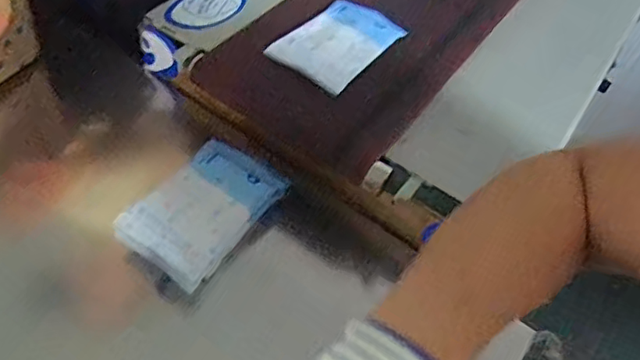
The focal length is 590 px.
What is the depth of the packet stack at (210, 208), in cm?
53.0
